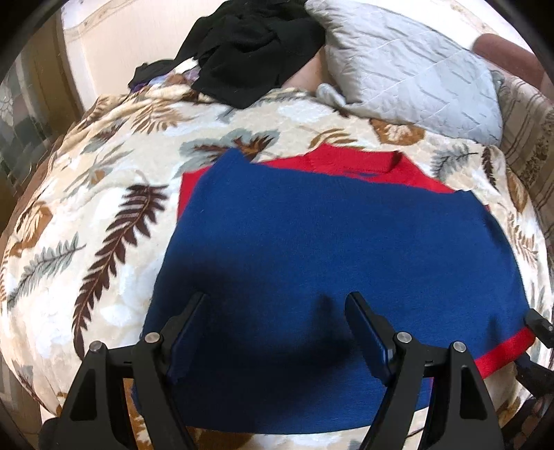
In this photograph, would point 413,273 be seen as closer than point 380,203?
Yes

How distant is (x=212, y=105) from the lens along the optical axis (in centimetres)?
36.9

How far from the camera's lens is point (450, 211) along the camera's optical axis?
0.631 feet

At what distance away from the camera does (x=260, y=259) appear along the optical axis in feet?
0.495

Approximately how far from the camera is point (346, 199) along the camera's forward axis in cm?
19.2

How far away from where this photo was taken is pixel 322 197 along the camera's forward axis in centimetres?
19.2

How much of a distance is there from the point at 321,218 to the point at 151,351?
15.3 centimetres

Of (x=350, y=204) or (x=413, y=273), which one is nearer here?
(x=413, y=273)

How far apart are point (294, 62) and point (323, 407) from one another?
58.3 cm

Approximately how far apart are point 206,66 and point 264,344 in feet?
1.875

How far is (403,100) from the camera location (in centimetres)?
29.0

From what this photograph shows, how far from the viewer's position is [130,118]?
0.342 m

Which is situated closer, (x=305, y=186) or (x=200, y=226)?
(x=200, y=226)

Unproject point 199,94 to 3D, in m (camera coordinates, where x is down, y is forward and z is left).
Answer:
(-0.314, 0.364, 0.167)

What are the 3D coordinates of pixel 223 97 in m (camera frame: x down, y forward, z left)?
(-0.293, 0.363, 0.110)

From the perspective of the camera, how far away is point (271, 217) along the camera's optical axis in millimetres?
173

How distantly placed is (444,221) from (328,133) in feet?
0.728

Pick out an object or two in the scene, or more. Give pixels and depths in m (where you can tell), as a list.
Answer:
- leaf-patterned blanket (103,207): 0.191 m
- grey quilted pillow (408,70)
